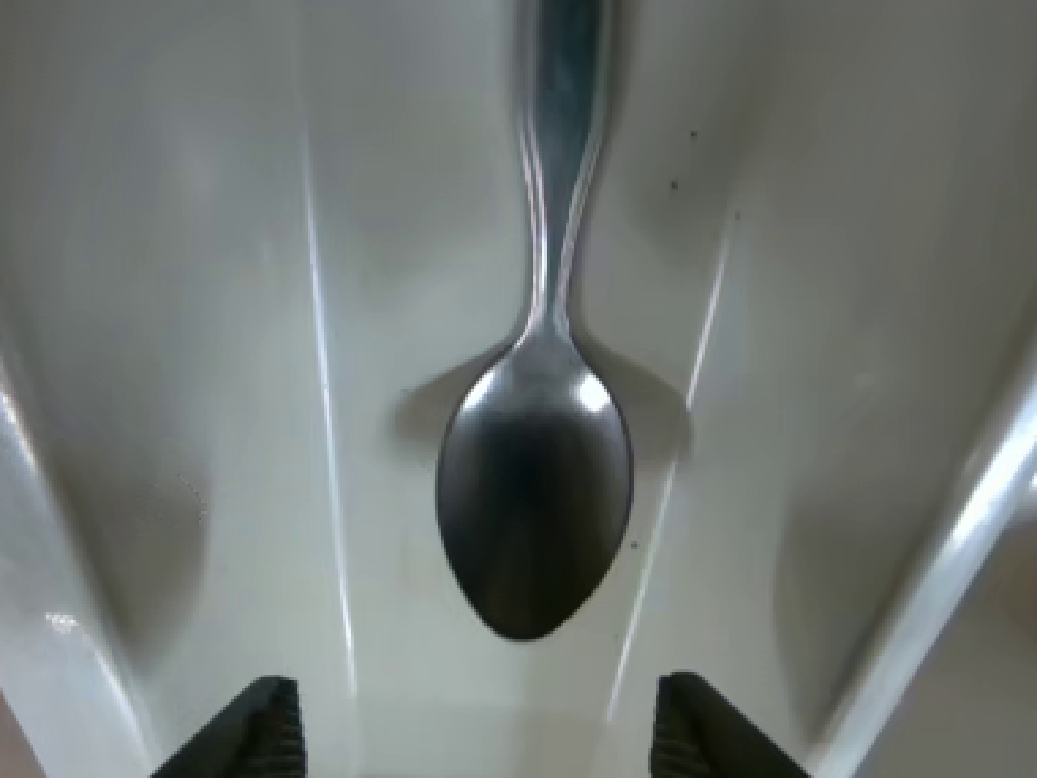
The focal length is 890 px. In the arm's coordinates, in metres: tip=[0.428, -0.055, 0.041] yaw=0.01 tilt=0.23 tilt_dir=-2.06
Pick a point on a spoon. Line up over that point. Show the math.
Spoon: at (532, 482)
Going straight down, the gripper lands at: (505, 509)
Offset right in the picture ≈ 0.003 m
Offset up in the picture ≈ 0.004 m
Picture right, in the arm's axes = (cos(yaw), sin(yaw)) = (cos(0.01), sin(0.01)) = (1.000, 0.010)
Picture up, in the arm's axes = (-sin(yaw), cos(yaw)) = (-0.010, 1.000)
Move = offset right × picture right + offset up × picture up = 0.003 × (1.000, 0.010) + 0.004 × (-0.010, 1.000) = (0.003, 0.004) m
Target = tip + move = (0.428, -0.055) + (0.003, 0.004) = (0.431, -0.051) m
Length of the move = √(0.003² + 0.004²) = 0.005 m
Lined up to begin with (within 0.02 m)? 0.005 < 0.02, so yes
